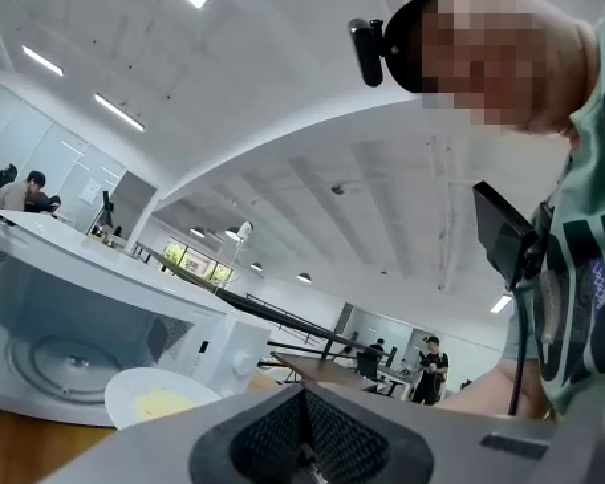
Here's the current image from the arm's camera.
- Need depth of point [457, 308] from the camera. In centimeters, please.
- 483 cm.
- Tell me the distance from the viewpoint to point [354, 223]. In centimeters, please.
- 506 cm.
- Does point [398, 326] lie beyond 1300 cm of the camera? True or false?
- False.
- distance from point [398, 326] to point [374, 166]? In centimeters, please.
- 501 cm.
